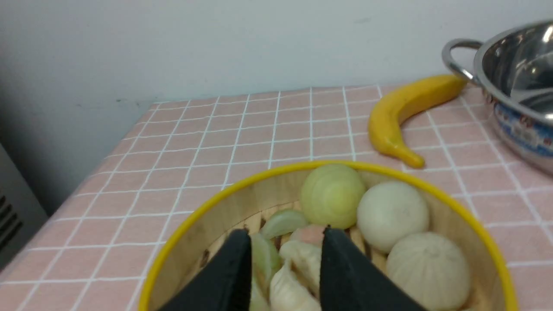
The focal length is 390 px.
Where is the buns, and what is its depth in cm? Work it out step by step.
Location: (390, 213)
Endpoints: (360, 230), (422, 195)
Size in the image = sqrt((422 - 360)**2 + (230 - 195)**2) = 71 px
Physical size ~ 5.4 cm
Depth = focal length * physical size / size in the image = 390 * 5.4 / 71 = 29.7 cm
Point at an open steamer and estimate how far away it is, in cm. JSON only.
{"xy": [220, 207], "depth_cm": 34.8}
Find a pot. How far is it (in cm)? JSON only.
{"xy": [510, 65], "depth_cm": 46.4}
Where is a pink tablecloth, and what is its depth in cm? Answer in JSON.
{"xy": [259, 129], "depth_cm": 52.6}
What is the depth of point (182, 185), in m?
0.44
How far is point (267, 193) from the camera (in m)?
0.37
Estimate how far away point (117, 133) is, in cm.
70.4
